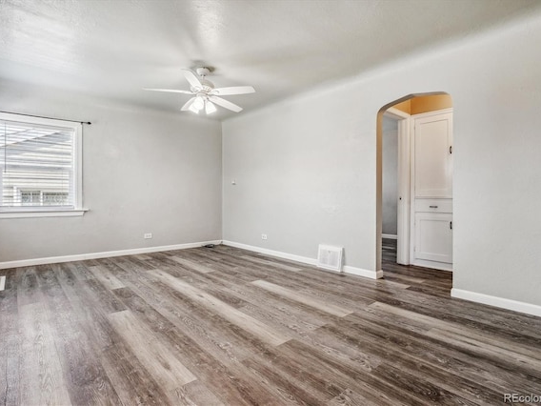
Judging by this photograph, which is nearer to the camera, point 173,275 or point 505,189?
point 505,189

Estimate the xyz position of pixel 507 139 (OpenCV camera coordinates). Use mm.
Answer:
(2267, -608, 2900)

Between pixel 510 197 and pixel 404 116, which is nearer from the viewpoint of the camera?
pixel 510 197

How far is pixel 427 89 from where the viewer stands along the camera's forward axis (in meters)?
3.45

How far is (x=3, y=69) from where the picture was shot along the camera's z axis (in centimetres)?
368

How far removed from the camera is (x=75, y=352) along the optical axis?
1985 millimetres

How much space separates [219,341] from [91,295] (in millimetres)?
1814

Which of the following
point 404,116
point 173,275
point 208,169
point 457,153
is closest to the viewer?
point 457,153

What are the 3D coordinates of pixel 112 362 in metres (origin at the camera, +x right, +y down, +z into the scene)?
(-1.02, 1.03, 1.86)

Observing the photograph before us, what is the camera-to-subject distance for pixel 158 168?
566 cm

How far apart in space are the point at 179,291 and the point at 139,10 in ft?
9.17

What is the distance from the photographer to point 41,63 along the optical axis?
11.5 feet

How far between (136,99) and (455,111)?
4649 millimetres

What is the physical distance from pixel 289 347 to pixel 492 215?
2.42 meters

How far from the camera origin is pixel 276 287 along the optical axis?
3.51m

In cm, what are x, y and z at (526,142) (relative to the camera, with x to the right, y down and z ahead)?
(236, -56, 280)

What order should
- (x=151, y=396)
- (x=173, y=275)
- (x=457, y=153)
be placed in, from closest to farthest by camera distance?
(x=151, y=396)
(x=457, y=153)
(x=173, y=275)

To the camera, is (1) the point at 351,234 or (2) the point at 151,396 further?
(1) the point at 351,234

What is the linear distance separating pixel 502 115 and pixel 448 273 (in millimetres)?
2319

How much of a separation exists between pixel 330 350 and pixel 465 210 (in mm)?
2184

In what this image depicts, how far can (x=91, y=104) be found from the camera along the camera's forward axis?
4874 mm

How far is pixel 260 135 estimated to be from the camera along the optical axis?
5.61 m

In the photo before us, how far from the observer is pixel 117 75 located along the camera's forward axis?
389cm
